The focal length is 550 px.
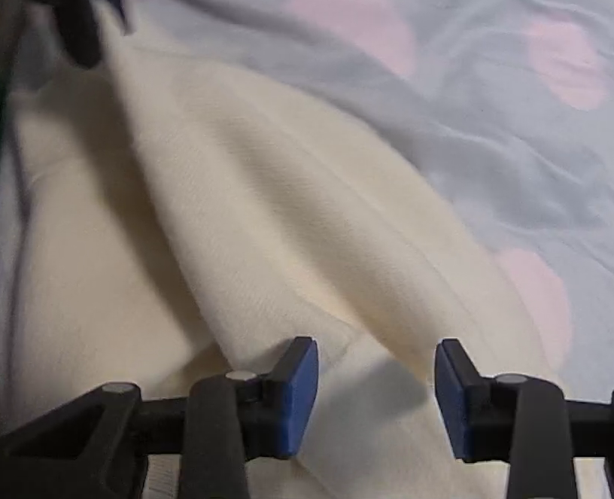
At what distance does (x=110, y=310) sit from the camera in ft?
0.59

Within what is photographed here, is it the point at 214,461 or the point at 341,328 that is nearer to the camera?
the point at 214,461

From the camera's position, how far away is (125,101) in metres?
0.17

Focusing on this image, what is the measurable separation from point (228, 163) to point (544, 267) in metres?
0.20

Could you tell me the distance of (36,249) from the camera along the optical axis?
19.8 cm

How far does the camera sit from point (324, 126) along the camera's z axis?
20.1cm

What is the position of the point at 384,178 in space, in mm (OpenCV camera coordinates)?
(28, -25, 203)

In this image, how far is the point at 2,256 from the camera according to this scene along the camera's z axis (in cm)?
21.1

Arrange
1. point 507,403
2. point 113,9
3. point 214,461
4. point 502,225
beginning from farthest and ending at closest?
point 502,225 > point 113,9 > point 507,403 > point 214,461

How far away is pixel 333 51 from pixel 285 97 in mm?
81

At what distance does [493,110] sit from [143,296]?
0.720 feet

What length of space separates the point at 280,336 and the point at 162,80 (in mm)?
90

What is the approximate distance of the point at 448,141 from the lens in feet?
0.89

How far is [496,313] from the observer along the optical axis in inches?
7.86

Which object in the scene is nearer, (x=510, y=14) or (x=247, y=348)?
(x=247, y=348)

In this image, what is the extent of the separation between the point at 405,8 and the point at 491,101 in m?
0.07

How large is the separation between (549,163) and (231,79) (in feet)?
0.67

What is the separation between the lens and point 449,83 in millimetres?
295

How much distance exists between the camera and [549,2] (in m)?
0.34

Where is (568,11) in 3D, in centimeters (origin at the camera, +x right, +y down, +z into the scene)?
(17.9, -16.6, 34.1)

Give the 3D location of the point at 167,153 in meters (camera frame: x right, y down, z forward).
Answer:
(-0.043, -0.029, 0.169)

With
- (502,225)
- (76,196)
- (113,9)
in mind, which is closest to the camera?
(113,9)

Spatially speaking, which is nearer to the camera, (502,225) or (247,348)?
(247,348)
